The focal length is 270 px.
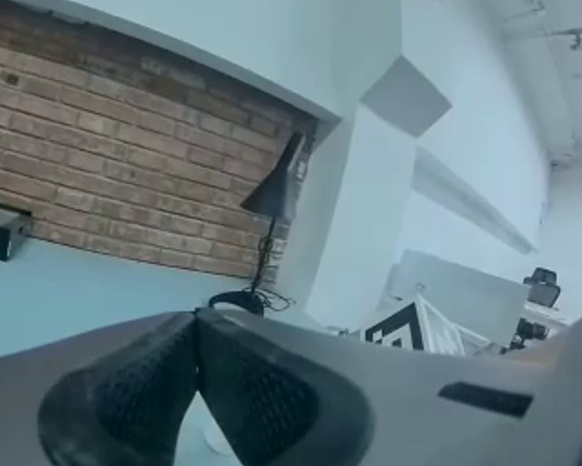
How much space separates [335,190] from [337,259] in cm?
24.0

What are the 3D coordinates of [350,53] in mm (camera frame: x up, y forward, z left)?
(658, 949, -266)

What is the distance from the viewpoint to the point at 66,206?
60.6 cm

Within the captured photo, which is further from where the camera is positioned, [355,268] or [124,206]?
[355,268]

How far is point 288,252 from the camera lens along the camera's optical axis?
1105 millimetres

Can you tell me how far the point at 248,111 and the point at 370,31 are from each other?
55.1 cm

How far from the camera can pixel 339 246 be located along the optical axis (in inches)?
39.89

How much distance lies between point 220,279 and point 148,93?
2.174ft

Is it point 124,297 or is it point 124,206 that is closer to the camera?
point 124,297

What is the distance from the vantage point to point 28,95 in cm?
45.2

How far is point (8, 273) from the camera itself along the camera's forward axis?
37.7 cm

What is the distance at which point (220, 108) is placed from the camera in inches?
32.43

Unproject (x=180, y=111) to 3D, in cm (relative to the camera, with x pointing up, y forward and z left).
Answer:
(37.5, 74.5, 32.6)

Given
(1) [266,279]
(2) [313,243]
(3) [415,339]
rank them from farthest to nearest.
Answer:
(1) [266,279] → (2) [313,243] → (3) [415,339]

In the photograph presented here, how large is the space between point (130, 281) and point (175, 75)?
637 millimetres

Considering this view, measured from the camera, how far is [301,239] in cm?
106.6

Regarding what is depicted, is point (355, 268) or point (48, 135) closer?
point (48, 135)

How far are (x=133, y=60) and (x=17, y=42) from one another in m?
0.37

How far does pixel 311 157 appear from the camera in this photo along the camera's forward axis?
108.6 centimetres

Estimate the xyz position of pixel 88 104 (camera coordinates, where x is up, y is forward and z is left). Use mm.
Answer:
(355, 568, 555)

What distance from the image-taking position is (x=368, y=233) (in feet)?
3.57

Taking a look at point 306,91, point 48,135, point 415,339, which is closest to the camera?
point 415,339

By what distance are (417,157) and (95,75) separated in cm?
147.7
